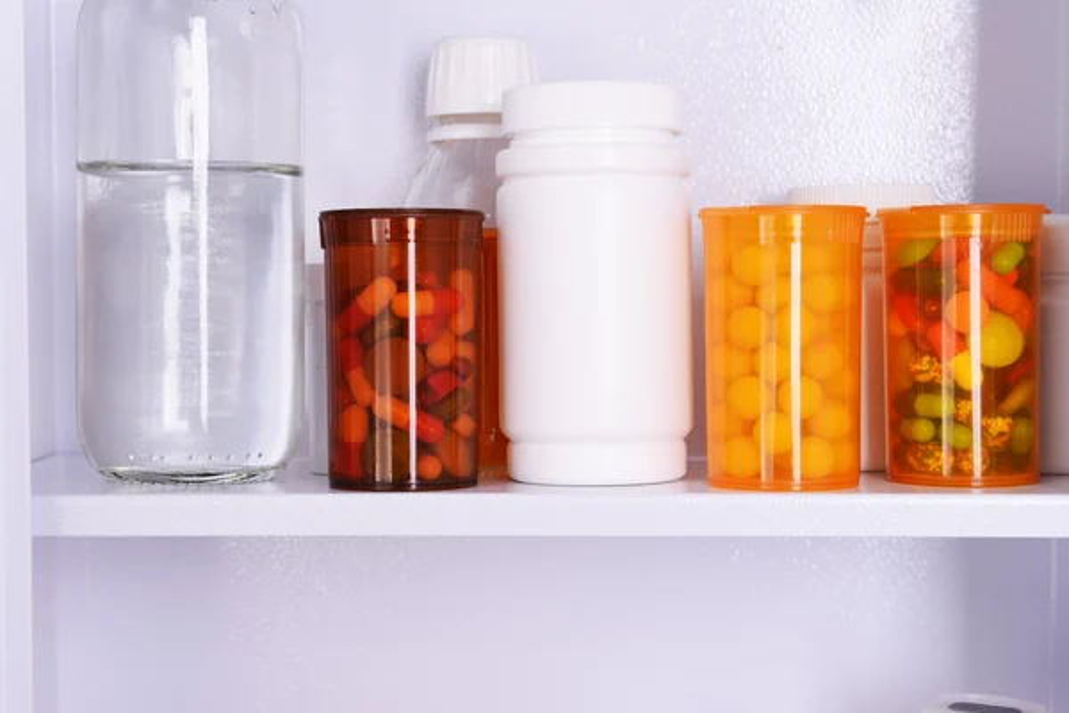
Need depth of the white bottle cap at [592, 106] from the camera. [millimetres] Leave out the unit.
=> 638
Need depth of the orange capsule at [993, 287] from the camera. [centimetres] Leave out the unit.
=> 64.6
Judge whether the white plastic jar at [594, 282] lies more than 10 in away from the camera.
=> Yep.
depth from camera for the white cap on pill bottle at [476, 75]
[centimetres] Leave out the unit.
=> 68.1
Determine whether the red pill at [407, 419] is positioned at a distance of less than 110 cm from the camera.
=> Yep.
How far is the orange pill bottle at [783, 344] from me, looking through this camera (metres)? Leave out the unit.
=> 0.639
